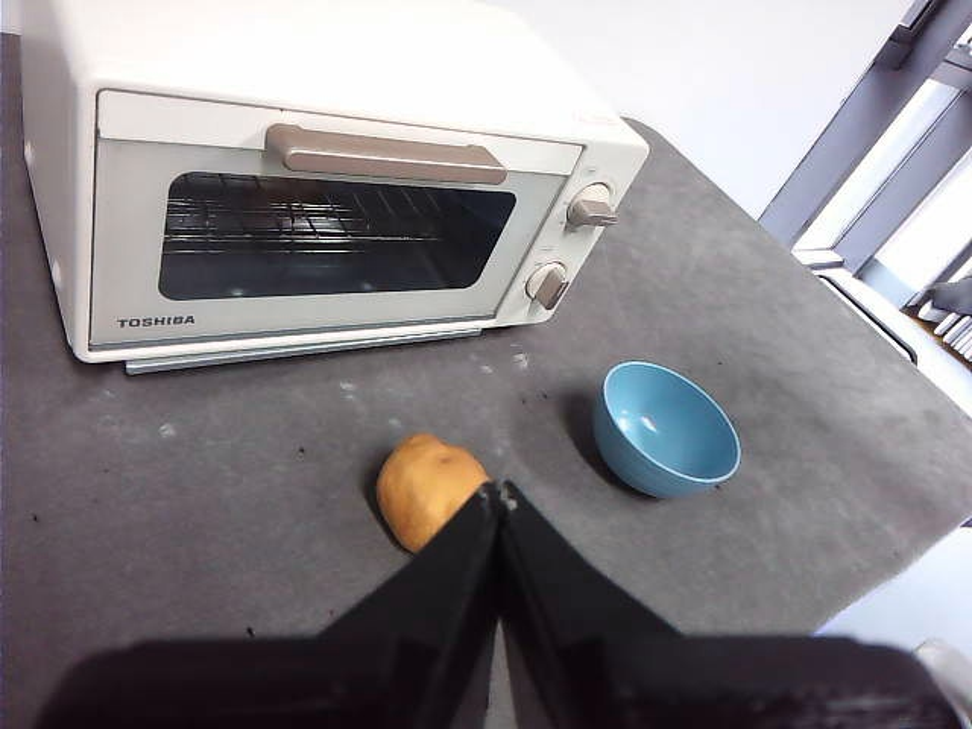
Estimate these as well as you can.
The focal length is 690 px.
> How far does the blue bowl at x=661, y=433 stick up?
Around 6 cm
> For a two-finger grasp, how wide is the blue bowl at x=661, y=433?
Around 12 cm
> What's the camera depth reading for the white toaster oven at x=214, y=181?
Around 35 cm
